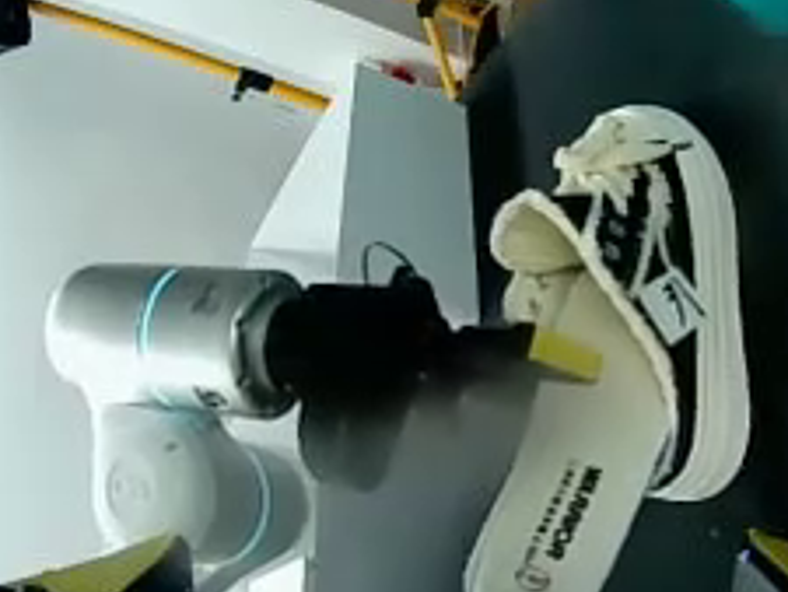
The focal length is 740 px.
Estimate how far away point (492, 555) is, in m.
0.34
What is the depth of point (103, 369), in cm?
45.7
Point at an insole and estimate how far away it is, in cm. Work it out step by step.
Position in the image: (583, 471)
Edge pixels: (519, 450), (647, 488)
Apparent size = sqrt((647 - 519)^2 + (488 - 450)^2) = 134 px
True size ≈ 6.7 cm
Depth = focal length * true size / apparent size = 740 * 6.7 / 134 = 37.0 cm
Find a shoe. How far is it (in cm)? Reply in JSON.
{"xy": [639, 211], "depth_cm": 40.3}
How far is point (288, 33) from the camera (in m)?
2.39
